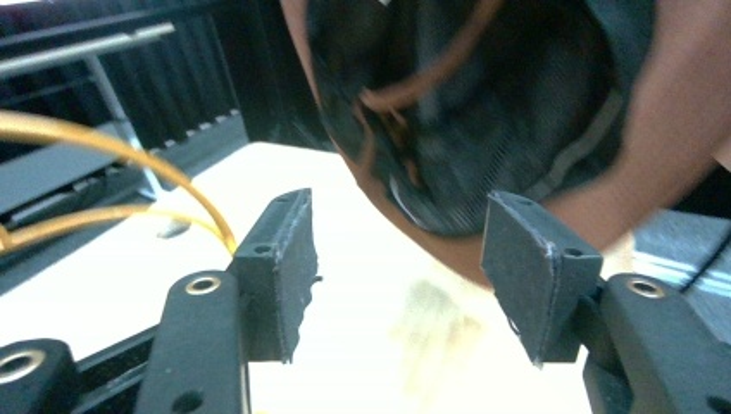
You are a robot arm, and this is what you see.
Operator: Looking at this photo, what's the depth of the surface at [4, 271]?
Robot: The surface at [4, 271] sits about 143.4 centimeters away.
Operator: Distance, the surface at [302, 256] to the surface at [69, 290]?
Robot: Approximately 46.0 centimeters.
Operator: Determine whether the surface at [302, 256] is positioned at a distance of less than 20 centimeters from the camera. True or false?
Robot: true
